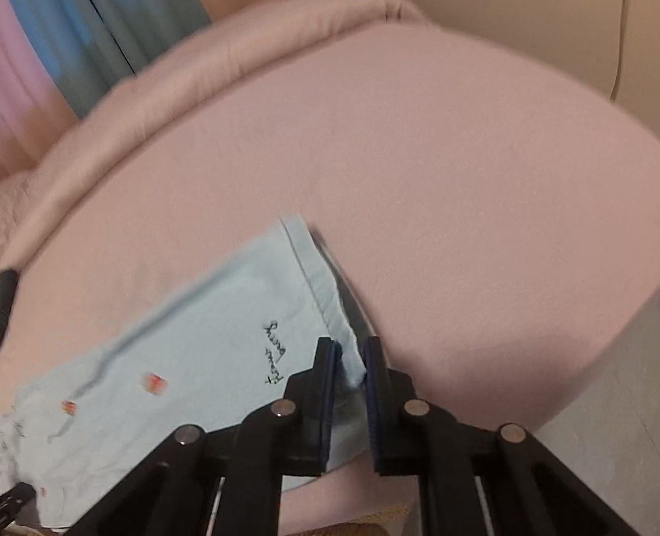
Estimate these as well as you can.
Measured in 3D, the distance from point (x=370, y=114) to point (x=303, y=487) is 31.9 centimetres.
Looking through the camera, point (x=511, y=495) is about 4.5 centimetres away.
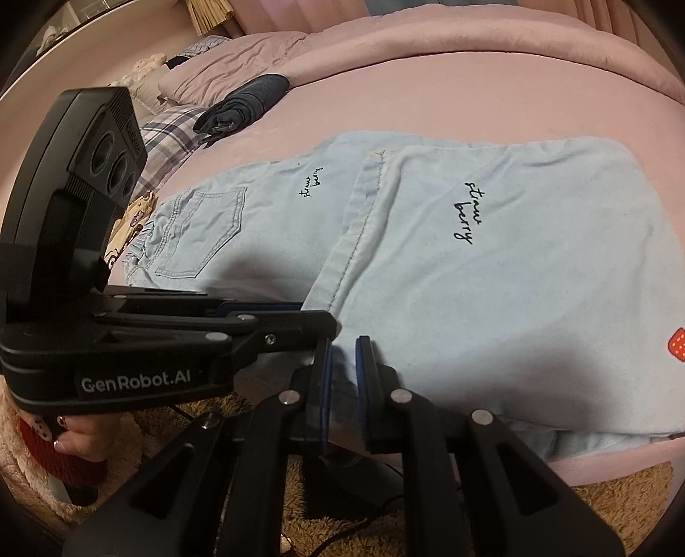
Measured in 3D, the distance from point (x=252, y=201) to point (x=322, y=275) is 11.3 centimetres.
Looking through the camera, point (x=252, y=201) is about 20.8 centimetres away.
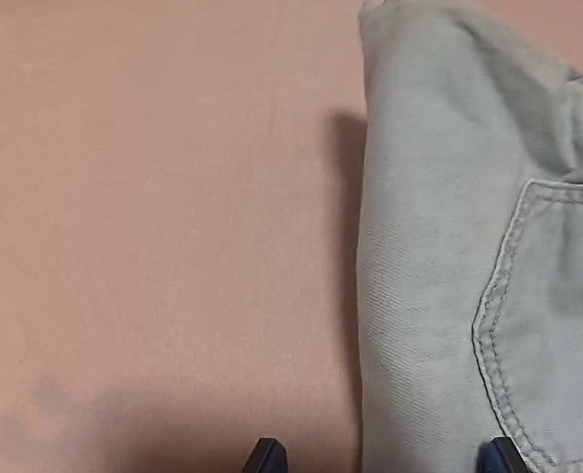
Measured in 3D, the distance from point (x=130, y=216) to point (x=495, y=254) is 12.5 centimetres.
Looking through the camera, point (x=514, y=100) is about 14.1 centimetres away.
